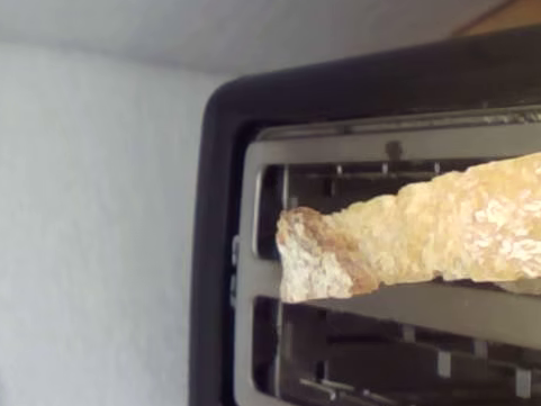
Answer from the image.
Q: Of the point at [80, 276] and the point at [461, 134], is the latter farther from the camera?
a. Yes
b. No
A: b. No
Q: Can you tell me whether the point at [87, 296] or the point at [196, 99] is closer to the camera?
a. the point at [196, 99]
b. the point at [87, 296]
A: b. the point at [87, 296]
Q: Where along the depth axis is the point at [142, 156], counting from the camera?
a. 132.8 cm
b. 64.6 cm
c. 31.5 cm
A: b. 64.6 cm
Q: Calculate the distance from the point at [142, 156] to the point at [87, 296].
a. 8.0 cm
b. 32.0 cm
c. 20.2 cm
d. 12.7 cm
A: d. 12.7 cm
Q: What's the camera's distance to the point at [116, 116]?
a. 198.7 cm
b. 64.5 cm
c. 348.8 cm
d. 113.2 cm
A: b. 64.5 cm
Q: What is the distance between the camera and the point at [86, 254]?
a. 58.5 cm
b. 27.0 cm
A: a. 58.5 cm
